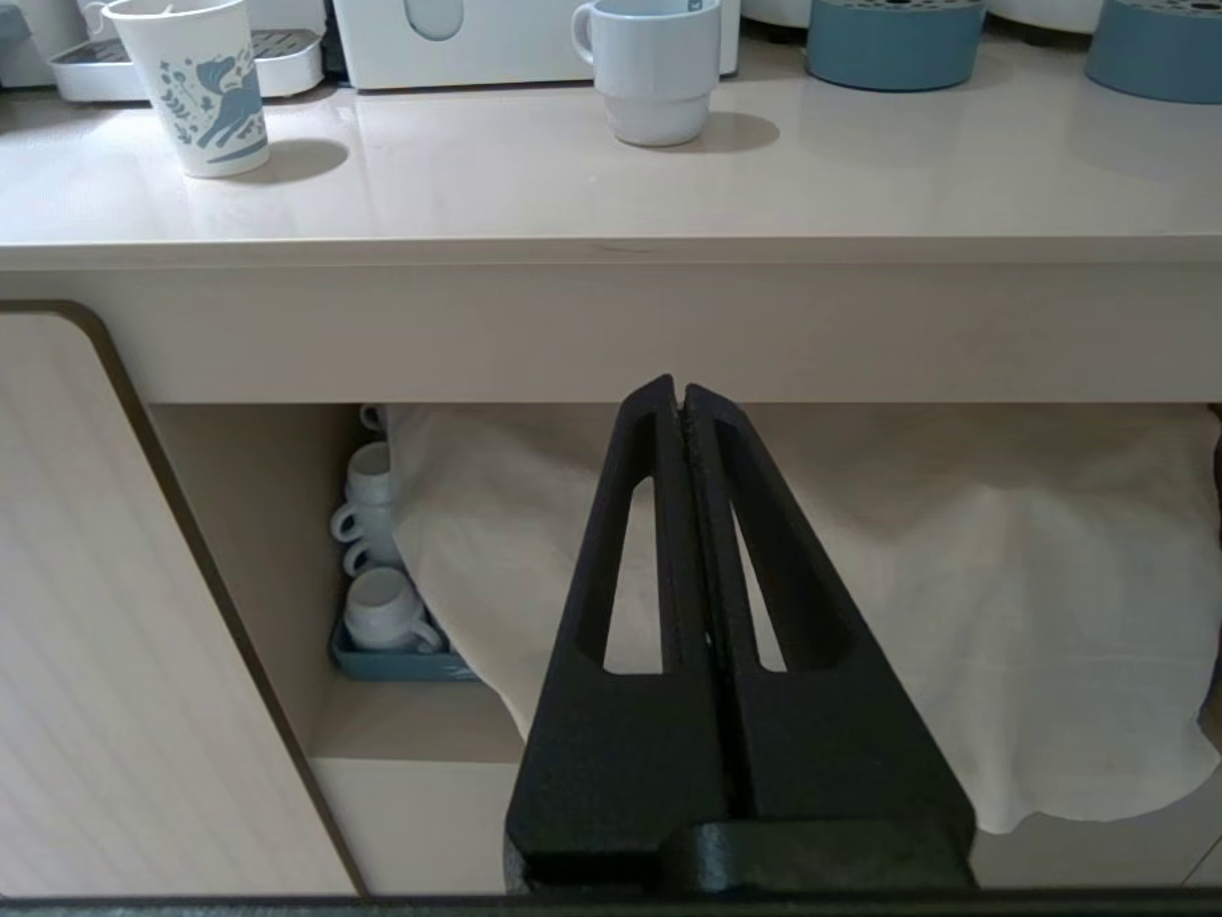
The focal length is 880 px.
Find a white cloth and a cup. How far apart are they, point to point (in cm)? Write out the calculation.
White cloth: pixel (1014, 521), depth ≈ 69.4 cm
Cup: pixel (648, 32), depth ≈ 48.8 cm
Difference across the image ≈ 42.0 cm
Depth difference = 69.4 - 48.8 = 20.6 cm
Distance = √(difference across the image² + depth difference²) = √(42.0² + 20.6²) = 46.8 cm
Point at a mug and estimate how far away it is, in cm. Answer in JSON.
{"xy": [387, 625], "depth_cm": 80.4}
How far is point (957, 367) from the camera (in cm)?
48.6
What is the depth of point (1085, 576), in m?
0.710
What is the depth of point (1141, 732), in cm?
73.1
